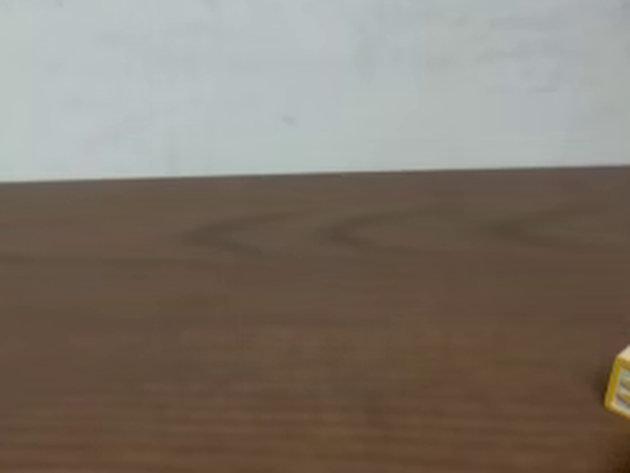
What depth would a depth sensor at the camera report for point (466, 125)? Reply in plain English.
Close to 0.605 m.
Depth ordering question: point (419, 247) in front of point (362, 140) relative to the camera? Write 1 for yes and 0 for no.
1
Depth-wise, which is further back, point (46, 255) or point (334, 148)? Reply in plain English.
Point (334, 148) is further away.
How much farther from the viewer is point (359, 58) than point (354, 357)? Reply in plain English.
Around 0.169 m, I think.
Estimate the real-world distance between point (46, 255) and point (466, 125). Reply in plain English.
About 0.311 m, straight-line.
